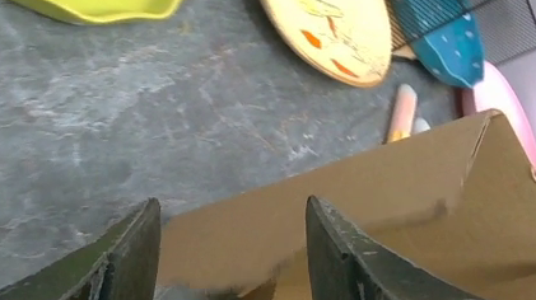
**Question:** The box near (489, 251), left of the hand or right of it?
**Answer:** Right.

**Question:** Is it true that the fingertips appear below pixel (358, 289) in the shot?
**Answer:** No.

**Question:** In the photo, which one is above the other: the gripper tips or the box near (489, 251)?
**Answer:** The gripper tips.

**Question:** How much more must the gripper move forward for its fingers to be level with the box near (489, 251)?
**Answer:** Around 9 millimeters.

